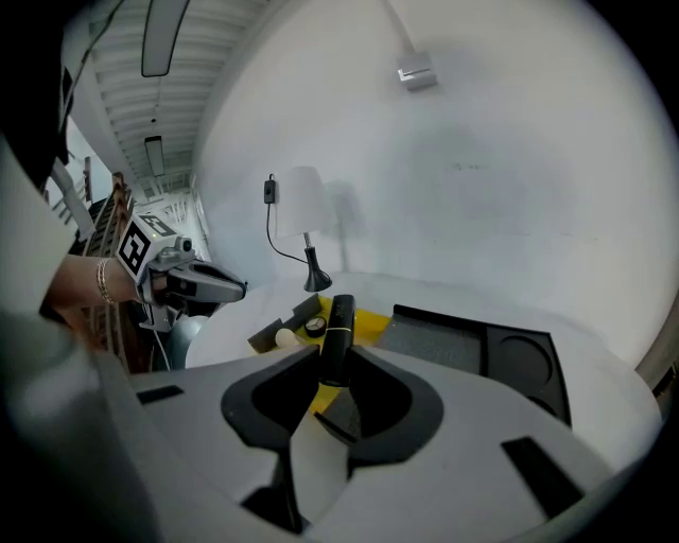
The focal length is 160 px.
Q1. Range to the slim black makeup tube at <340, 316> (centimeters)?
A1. Depth: 13.0 centimeters.

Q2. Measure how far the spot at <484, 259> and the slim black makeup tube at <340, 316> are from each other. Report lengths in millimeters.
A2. Around 427 millimeters, point to point.

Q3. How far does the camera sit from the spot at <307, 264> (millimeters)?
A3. Maybe 807 millimeters.

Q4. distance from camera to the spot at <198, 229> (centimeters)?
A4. 288.7 centimeters from the camera.

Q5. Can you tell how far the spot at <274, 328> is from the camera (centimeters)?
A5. Somewhere near 30.5 centimeters.

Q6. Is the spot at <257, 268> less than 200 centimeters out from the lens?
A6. yep

